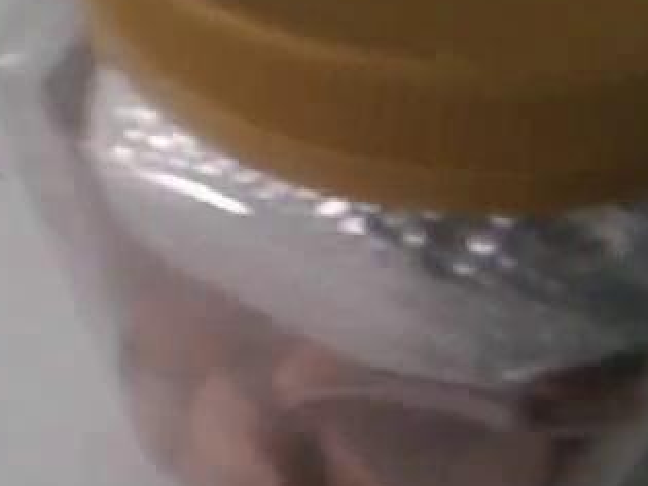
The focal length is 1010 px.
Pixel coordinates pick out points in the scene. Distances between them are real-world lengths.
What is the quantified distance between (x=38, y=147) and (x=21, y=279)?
0.041m

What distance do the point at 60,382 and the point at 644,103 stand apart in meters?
0.181

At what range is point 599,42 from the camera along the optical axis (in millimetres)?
74

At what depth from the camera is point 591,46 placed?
74 mm

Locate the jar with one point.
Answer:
(404, 355)

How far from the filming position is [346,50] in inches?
2.93

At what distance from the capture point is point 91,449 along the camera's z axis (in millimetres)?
221

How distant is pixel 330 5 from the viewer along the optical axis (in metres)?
0.076

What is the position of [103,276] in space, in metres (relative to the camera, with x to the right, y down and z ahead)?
(-0.054, 0.008, 0.246)

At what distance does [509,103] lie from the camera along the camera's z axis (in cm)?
7.4

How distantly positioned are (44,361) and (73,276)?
0.023 meters

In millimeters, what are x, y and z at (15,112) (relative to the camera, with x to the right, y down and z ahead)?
(-85, -36, 275)

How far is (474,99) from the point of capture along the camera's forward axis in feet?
0.241

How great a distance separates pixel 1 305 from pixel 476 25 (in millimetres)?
192

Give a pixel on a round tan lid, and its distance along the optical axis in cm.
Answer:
(447,25), 7.5 cm

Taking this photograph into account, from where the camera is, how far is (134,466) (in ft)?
0.717
